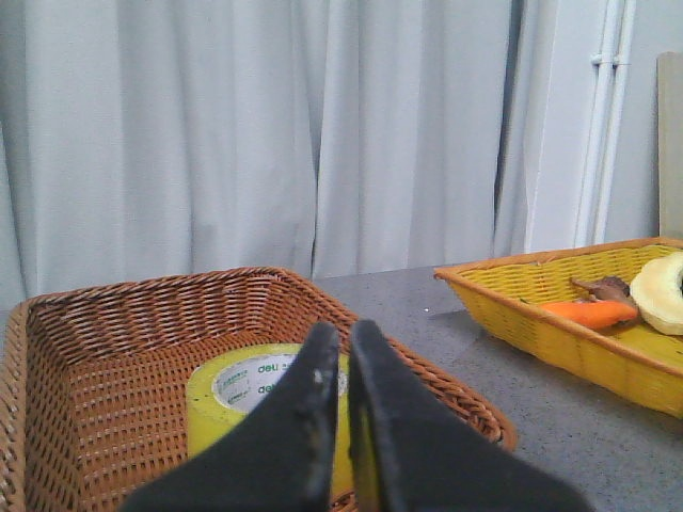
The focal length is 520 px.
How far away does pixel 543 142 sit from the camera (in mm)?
892

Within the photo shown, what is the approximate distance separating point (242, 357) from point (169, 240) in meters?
0.335

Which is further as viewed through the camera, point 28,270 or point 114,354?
point 28,270

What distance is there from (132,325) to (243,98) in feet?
1.001

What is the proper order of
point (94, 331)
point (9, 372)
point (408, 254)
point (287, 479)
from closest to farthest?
point (287, 479) → point (9, 372) → point (94, 331) → point (408, 254)

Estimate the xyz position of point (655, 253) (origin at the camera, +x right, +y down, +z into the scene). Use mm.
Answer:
(424, 25, 718)

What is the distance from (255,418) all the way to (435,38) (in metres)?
0.762

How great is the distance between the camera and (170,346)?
1.572 ft

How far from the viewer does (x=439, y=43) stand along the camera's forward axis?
0.763 m

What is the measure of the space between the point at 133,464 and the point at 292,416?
30.0cm

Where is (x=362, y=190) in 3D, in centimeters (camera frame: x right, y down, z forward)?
(2.9, -6.4, 76.3)

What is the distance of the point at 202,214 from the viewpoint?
67.6 centimetres

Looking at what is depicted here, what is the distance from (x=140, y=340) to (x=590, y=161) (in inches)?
32.08

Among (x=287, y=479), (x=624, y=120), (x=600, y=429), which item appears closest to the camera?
(x=287, y=479)

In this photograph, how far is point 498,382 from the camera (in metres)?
0.463

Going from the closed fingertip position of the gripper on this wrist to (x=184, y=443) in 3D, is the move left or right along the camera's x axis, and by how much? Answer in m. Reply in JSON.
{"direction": "left", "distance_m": 0.102}

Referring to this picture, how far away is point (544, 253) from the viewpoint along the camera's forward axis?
25.43 inches

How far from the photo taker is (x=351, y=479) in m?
0.299

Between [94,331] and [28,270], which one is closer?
[94,331]

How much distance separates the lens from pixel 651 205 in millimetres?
1062

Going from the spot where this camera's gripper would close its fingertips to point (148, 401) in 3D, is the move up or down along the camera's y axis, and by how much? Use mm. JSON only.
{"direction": "down", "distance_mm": 89}

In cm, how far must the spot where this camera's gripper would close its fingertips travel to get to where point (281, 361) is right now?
25.3

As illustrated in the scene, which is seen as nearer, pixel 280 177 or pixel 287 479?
pixel 287 479

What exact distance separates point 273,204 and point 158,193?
5.46 inches

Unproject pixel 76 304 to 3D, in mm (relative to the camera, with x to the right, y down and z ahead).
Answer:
(-225, 59, 450)

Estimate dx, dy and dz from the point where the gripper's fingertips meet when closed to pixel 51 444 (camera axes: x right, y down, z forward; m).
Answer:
(-0.162, 0.084, 0.181)

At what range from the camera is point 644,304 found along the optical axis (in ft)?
1.905
